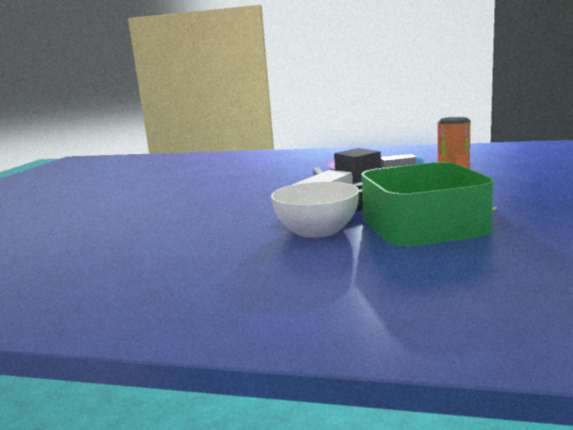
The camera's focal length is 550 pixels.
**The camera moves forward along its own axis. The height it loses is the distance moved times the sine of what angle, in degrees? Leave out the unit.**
17

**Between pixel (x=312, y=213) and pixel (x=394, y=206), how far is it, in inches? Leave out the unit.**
4.5

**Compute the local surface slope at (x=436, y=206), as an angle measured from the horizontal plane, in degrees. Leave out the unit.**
90

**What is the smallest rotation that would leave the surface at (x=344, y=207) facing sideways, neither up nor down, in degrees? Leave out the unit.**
8

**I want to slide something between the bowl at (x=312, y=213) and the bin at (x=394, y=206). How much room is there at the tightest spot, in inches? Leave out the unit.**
0.5

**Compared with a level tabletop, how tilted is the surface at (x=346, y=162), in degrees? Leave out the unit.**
90

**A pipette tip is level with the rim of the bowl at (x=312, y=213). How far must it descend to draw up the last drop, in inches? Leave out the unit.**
2.1

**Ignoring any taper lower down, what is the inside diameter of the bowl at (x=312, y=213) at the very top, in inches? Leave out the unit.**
5.0

